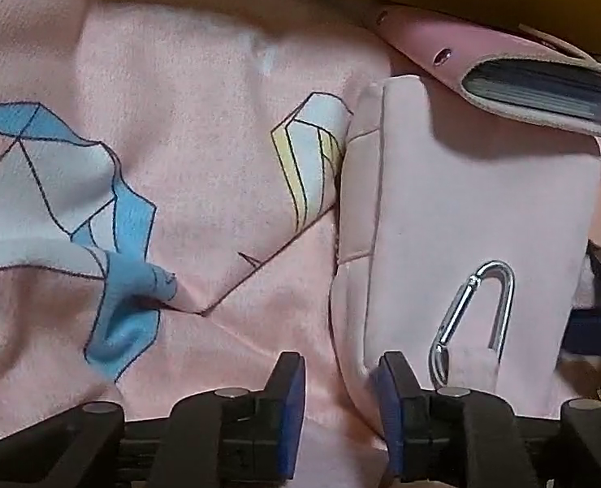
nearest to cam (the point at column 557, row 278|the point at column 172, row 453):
The point at column 172, row 453.
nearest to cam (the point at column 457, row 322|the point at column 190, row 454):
The point at column 190, row 454.
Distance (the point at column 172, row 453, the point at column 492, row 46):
145 mm.
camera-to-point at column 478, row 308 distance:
183 mm.
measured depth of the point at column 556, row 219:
190 mm.
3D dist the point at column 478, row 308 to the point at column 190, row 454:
123 mm.
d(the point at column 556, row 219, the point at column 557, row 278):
20 mm.
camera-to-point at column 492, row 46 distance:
169 mm.
